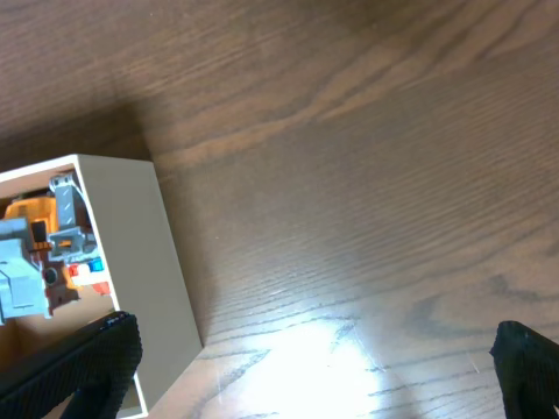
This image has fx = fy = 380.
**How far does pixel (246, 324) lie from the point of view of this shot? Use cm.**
35.7 cm

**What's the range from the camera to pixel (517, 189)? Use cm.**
30.5 cm

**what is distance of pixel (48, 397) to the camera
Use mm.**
70 mm

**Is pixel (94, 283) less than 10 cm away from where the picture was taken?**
No

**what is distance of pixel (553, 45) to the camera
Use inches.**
11.5 in

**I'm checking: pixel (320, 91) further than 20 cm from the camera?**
Yes

